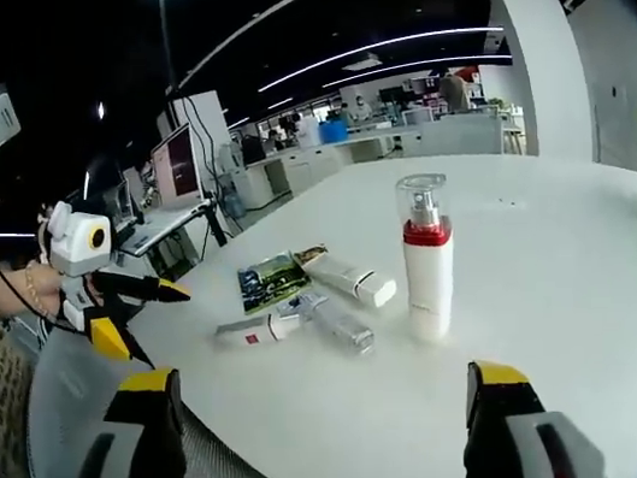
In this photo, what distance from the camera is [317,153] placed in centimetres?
278.0

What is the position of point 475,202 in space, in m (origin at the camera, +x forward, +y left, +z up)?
(0.485, -0.347, 0.086)

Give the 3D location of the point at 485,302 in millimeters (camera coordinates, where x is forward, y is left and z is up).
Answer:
(246, -198, -72)

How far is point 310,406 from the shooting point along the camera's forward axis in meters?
0.20

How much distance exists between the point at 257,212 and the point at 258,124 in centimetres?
264.1

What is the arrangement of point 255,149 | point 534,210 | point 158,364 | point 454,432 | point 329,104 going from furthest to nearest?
point 329,104 > point 255,149 > point 534,210 > point 158,364 > point 454,432

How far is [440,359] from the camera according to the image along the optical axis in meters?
0.21

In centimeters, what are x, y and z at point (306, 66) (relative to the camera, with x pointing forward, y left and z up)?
(418.6, 25.3, 342.9)

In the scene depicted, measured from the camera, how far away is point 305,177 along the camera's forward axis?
304.6cm

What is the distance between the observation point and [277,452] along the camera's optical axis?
0.16 metres

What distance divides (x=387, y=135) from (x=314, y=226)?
7.015ft

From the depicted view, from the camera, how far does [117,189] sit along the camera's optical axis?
130.1 centimetres

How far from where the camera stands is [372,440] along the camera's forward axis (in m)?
0.15

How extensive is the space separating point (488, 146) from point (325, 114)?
15.877 ft

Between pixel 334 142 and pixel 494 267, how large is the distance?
2.73 meters

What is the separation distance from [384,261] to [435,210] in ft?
0.73

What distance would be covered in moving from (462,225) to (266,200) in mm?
3686

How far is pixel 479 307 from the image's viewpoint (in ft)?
0.80

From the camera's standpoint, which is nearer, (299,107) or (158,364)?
(158,364)

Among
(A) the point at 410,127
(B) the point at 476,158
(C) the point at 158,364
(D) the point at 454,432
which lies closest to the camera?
(D) the point at 454,432

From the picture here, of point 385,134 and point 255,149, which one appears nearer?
point 385,134

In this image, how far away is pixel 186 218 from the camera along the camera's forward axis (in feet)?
1.99
